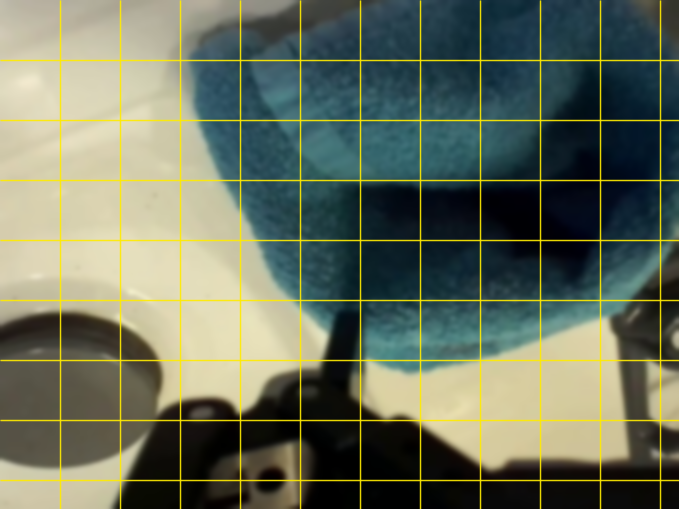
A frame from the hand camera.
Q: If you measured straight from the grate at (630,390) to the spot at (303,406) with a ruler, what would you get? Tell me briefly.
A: Around 34.2 cm.
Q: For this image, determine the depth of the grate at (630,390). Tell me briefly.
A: About 38.0 cm from the camera.
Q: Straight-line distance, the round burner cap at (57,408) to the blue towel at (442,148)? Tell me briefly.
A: Looks like 21.4 cm.
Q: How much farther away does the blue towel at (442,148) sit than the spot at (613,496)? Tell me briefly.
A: 9.8 cm more distance.
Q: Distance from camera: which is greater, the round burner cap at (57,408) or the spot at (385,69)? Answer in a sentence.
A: The round burner cap at (57,408) is deeper.
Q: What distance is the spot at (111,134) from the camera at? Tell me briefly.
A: Looks like 23.1 cm.
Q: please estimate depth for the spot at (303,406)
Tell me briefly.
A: 11.2 cm.
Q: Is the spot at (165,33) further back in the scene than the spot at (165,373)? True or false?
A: false
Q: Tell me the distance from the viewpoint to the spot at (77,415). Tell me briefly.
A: 29.1 cm.
